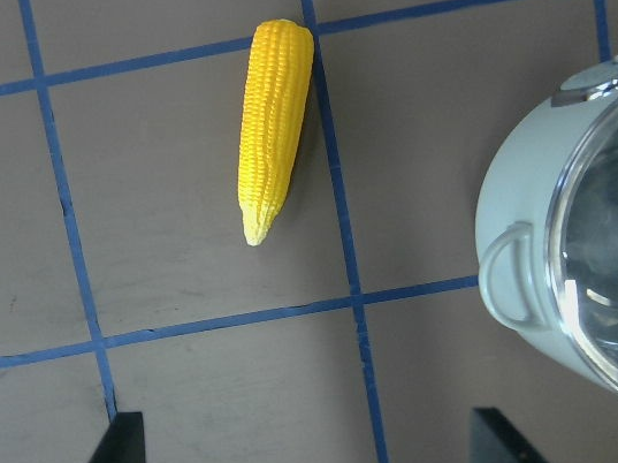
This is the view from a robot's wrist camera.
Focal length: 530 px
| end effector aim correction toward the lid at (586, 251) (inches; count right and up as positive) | (9.5, 0.6) |
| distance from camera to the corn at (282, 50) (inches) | 16.2 |
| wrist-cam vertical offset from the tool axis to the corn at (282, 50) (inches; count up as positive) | 6.7 |
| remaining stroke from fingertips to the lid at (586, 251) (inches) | 10.0 |
